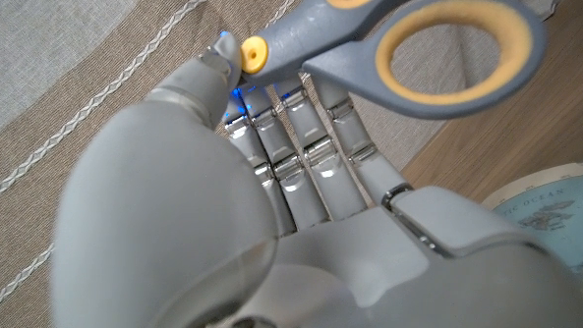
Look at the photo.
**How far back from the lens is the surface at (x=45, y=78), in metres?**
0.330

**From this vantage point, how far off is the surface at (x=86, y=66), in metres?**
0.342

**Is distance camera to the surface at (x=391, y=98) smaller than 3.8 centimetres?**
no

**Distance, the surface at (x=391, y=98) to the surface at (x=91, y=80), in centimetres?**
45.3

